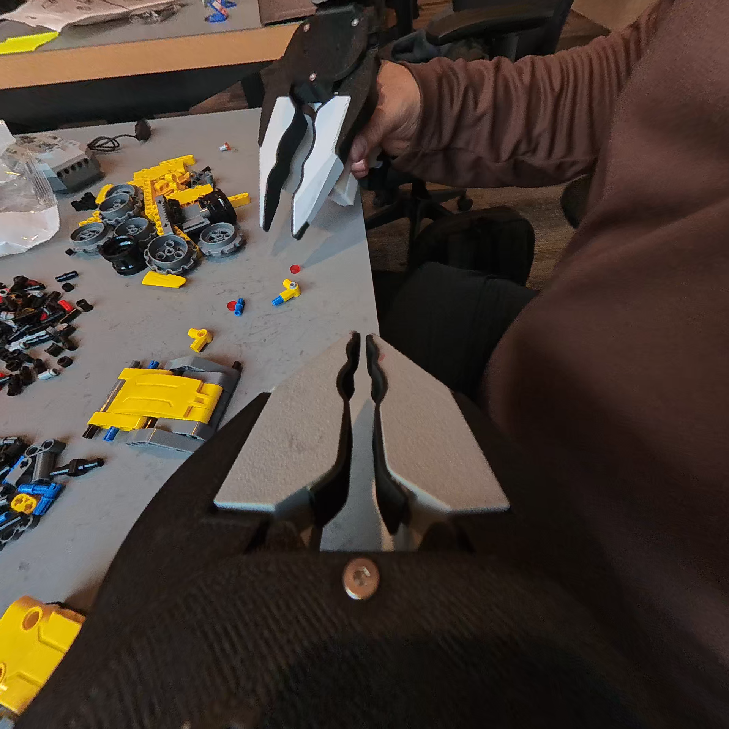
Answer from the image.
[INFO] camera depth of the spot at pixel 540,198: 143.8 centimeters
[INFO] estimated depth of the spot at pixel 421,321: 33.7 centimeters
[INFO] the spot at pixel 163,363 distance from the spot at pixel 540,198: 174.6 centimeters
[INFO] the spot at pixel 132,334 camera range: 23.2 centimeters
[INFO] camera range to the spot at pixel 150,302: 25.0 centimeters
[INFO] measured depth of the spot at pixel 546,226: 132.9 centimeters
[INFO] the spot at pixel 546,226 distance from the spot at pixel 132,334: 157.4 centimeters
